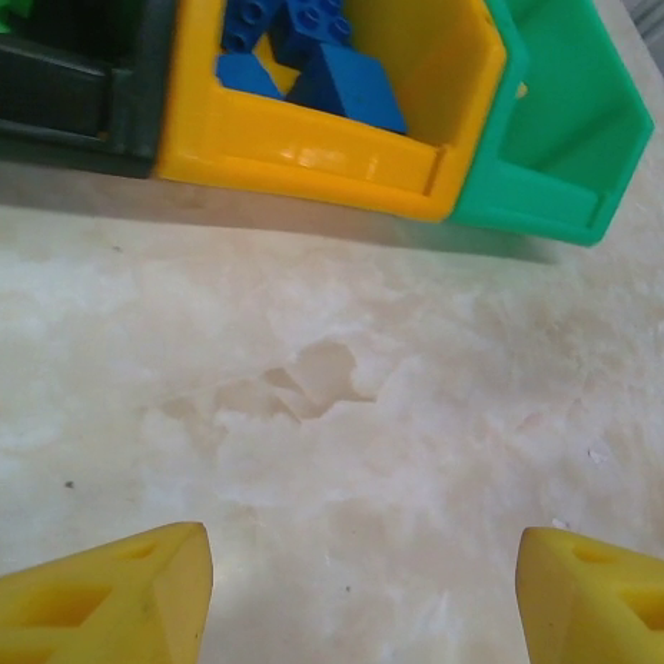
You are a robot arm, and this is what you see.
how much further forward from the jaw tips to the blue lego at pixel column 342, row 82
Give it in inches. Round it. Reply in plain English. Ignoring sideways offset, the blue lego at pixel column 342, row 82 is ahead of the fingertips along the tool axis by 7 inches.
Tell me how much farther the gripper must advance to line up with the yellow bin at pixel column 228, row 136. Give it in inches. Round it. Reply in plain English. To be level with the yellow bin at pixel column 228, row 136, the gripper must still advance 4 inches.
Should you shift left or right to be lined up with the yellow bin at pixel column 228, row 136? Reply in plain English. Measured against the claw, the yellow bin at pixel column 228, row 136 lies left.
